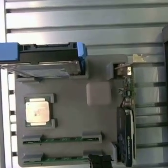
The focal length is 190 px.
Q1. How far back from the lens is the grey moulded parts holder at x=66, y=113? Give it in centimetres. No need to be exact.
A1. 36 centimetres

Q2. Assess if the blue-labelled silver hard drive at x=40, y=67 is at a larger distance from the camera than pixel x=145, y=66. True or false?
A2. false

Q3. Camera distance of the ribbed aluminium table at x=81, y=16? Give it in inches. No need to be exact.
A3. 15 inches

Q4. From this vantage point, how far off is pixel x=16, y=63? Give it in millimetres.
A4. 218 millimetres

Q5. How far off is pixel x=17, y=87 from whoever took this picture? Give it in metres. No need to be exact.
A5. 0.37 metres

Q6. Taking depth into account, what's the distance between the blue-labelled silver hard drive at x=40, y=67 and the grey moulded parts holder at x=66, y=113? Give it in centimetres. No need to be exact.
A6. 14 centimetres

